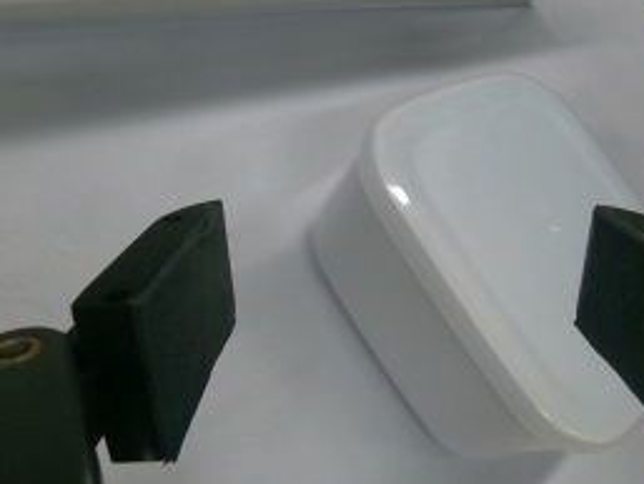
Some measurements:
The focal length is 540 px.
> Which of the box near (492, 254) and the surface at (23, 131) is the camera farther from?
The surface at (23, 131) lies farther out.
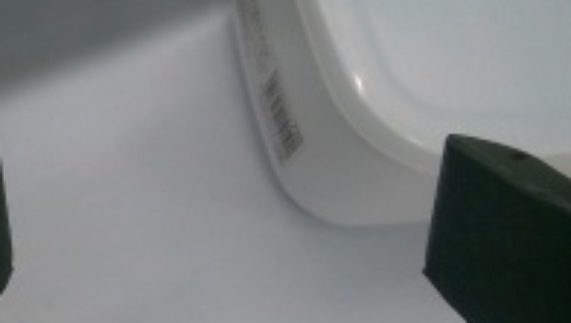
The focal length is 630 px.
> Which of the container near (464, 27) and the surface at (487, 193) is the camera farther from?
The container near (464, 27) lies farther out.
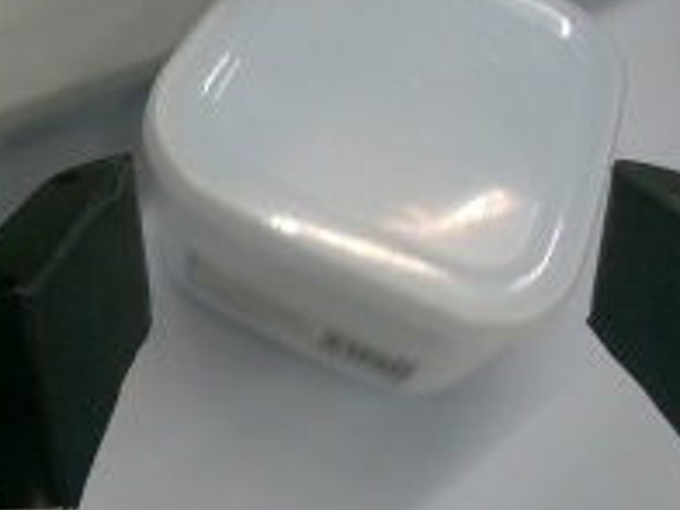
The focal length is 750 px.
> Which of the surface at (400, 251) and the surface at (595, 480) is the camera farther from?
The surface at (595, 480) lies farther out.
